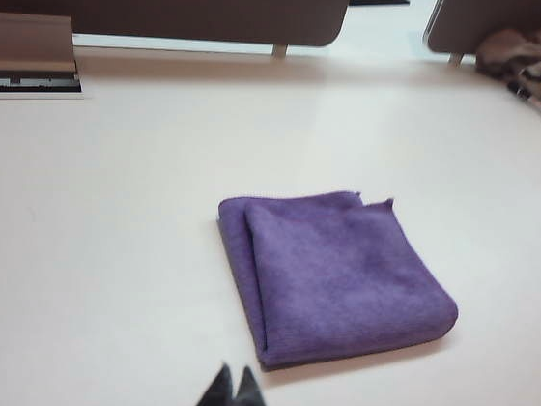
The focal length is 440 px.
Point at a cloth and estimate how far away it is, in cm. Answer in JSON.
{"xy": [337, 275], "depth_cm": 34.7}
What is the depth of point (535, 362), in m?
0.334
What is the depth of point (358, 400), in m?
0.281
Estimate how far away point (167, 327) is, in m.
0.295
